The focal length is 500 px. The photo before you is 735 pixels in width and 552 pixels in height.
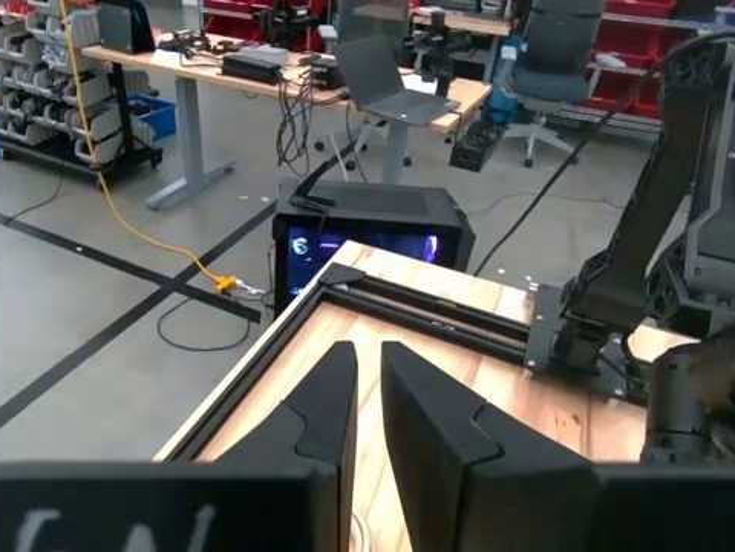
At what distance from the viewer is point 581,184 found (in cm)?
364.4

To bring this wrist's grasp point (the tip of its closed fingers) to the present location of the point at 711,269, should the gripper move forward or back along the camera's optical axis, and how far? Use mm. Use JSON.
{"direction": "forward", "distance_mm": 208}

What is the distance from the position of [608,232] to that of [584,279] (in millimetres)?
2746

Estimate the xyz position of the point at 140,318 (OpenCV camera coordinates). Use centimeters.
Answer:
(-93.2, 17.2, 194.9)

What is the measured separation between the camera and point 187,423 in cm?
54.0

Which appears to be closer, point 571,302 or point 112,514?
point 112,514

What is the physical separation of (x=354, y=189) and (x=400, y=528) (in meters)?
1.153

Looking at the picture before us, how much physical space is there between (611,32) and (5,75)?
425.1cm

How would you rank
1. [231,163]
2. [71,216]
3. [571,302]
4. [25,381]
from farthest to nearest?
[231,163], [71,216], [25,381], [571,302]

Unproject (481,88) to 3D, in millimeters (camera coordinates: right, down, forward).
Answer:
(499, -831, 2248)

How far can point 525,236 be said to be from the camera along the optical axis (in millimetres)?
2933

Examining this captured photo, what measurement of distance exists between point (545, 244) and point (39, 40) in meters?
2.936

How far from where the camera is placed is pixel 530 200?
3.338 metres

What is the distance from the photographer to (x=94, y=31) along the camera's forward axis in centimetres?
231.3

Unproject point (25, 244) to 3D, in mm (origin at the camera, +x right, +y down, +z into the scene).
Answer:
(-1674, -154, 2274)

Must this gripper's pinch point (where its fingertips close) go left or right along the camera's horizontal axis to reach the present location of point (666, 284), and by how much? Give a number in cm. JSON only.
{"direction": "right", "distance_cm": 18.6}

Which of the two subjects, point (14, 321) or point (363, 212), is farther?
point (14, 321)

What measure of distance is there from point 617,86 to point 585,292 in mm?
4124

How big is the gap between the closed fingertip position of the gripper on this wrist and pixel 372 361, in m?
0.570

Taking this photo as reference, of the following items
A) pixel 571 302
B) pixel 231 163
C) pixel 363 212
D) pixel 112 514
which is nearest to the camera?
pixel 112 514

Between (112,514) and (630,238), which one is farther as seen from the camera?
(630,238)

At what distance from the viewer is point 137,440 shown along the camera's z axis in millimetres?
1485

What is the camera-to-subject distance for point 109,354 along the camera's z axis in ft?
5.798

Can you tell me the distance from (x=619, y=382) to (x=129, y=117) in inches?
117.79

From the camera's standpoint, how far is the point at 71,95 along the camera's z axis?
2.511 metres

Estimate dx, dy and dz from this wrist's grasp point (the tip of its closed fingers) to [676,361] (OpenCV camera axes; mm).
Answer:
(184, 31, 202)

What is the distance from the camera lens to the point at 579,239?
116.49 inches
